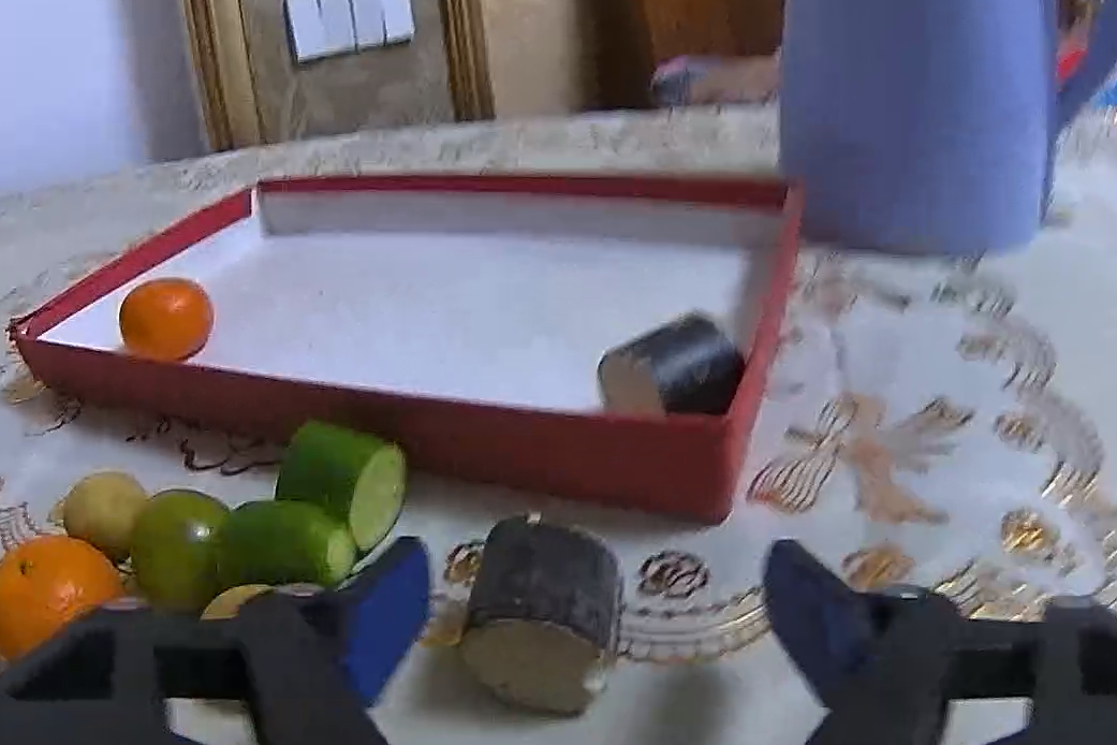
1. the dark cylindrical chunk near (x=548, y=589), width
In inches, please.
1.1 in
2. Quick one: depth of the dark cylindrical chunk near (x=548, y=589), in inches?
5.4 in
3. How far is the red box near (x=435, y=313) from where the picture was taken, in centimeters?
34.0 cm
